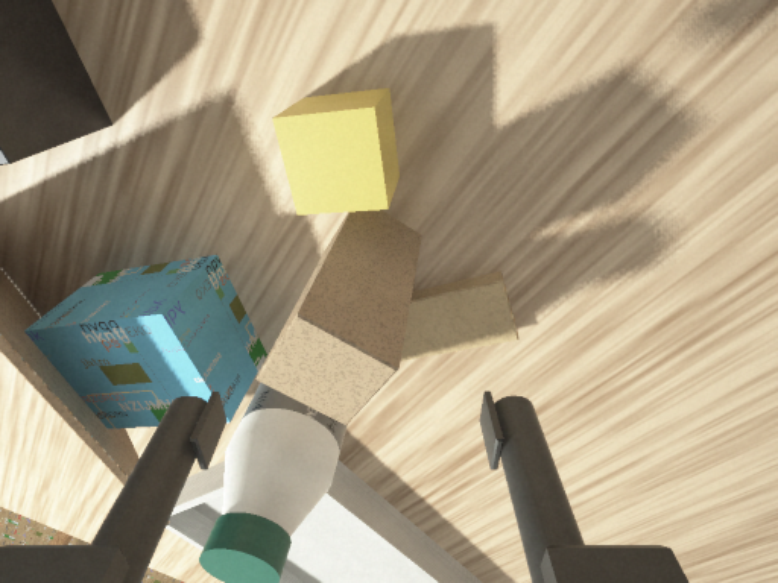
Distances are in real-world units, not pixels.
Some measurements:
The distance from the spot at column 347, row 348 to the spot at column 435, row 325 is 0.107 metres.
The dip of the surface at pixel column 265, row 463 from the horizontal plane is 68 degrees.
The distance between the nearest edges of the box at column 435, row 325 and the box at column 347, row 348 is 0.009 metres.
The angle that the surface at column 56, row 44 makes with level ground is 90 degrees.
